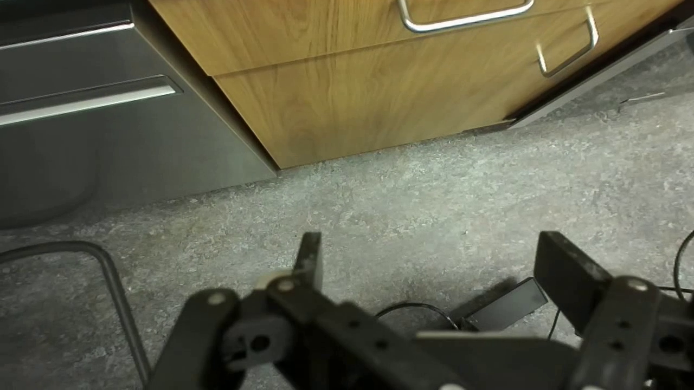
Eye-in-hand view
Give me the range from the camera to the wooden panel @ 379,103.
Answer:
about 0.574 meters
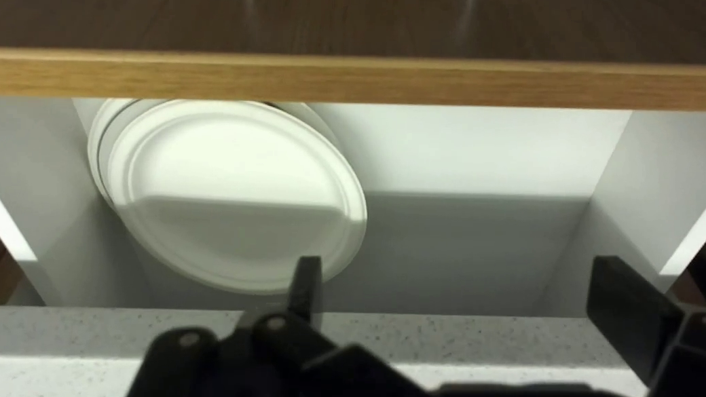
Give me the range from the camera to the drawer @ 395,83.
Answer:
about 0.177 meters
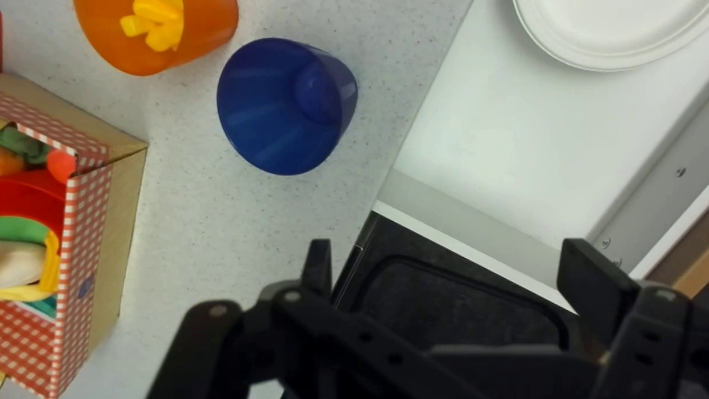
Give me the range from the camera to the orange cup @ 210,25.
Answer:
about 0.272 meters
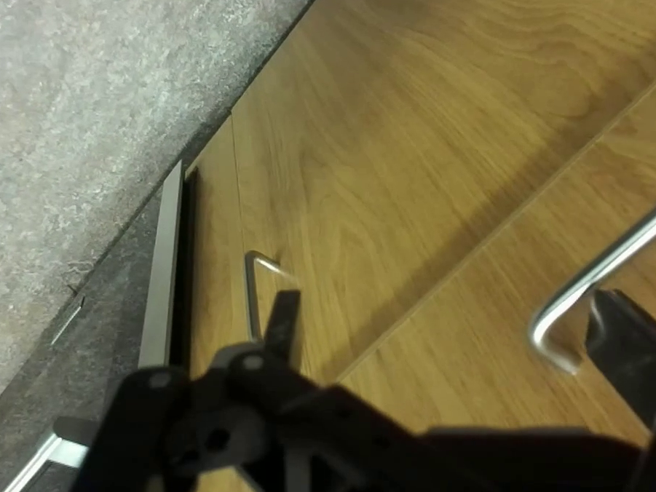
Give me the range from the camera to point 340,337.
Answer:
about 0.299 meters
